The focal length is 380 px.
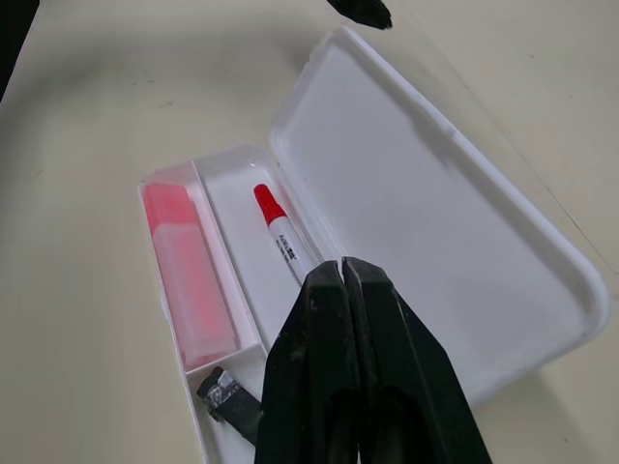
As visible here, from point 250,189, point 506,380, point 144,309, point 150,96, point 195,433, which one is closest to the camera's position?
point 506,380

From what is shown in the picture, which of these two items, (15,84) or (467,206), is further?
(15,84)

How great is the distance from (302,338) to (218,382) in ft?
0.408

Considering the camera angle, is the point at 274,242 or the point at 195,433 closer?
the point at 195,433

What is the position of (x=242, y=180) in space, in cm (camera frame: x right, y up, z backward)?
(-4.2, 3.5, -25.7)

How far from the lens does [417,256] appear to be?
0.174 meters

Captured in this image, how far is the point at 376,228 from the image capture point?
0.636 ft

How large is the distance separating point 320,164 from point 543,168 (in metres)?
0.167

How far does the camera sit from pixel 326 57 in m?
0.219

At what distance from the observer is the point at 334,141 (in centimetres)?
21.7

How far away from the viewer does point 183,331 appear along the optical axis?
7.33 inches

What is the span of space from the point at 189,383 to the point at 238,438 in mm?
34

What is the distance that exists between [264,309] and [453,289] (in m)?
0.097

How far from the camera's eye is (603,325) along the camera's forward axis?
0.389 ft

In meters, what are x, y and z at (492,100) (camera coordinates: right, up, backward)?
(0.155, 0.109, -0.313)

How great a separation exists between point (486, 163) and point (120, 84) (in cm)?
29.7

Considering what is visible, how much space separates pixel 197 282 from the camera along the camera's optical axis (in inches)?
7.83

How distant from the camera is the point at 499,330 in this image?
0.145 m

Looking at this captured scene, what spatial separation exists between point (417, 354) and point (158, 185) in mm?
206

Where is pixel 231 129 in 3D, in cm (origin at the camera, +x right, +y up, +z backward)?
(-5.4, 7.7, -28.4)

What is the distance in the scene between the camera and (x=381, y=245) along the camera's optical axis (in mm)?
192

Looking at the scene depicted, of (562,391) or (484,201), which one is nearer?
(484,201)

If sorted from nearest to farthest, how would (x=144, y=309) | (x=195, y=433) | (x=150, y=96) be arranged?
(x=195, y=433) → (x=144, y=309) → (x=150, y=96)
